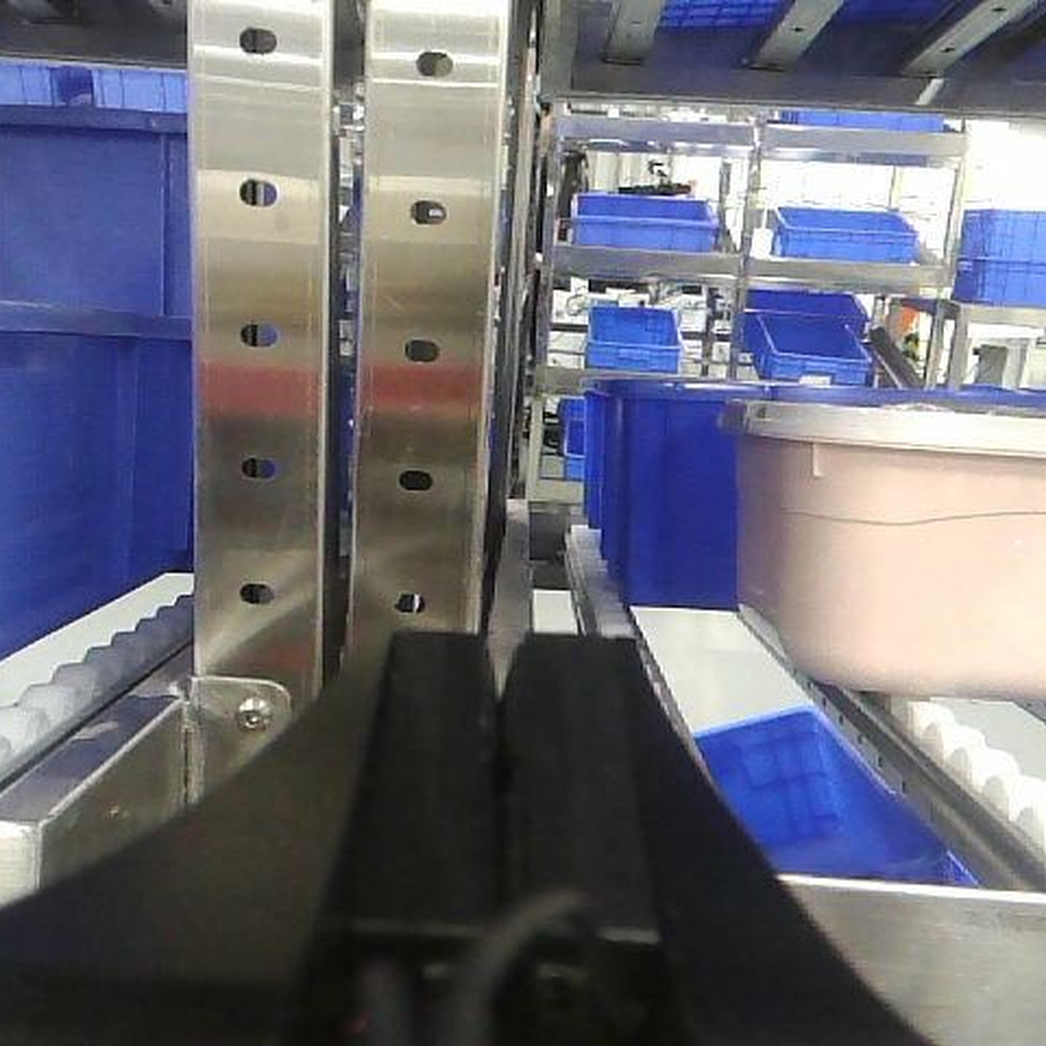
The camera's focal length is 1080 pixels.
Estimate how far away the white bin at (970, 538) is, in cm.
56.1
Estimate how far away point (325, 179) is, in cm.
35.5
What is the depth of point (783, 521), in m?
0.574
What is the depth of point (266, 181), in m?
0.353
